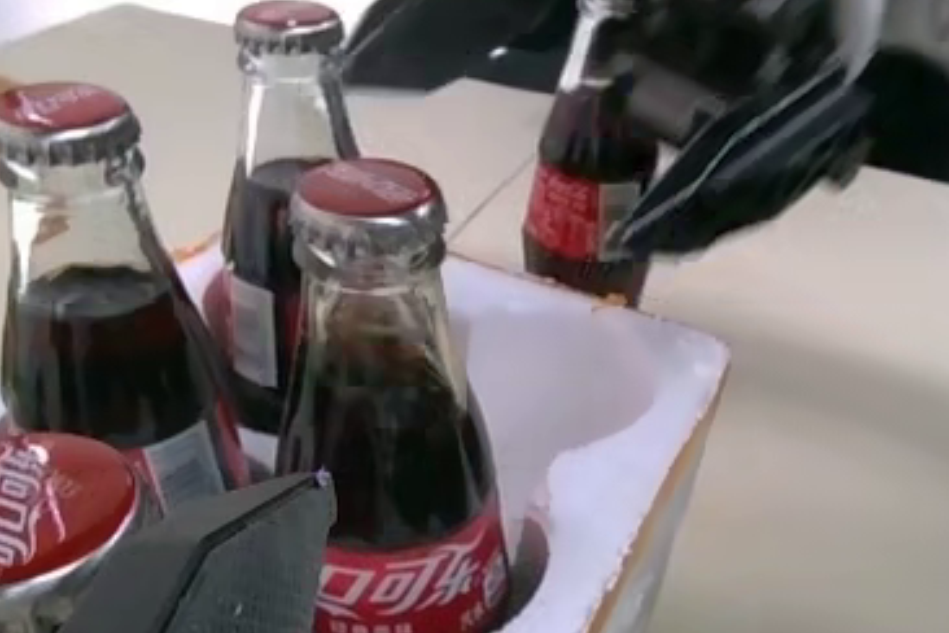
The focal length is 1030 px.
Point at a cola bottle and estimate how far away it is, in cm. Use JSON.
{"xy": [379, 416], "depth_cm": 20.8}
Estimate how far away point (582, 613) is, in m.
0.231
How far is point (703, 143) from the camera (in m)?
0.241
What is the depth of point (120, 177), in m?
0.213
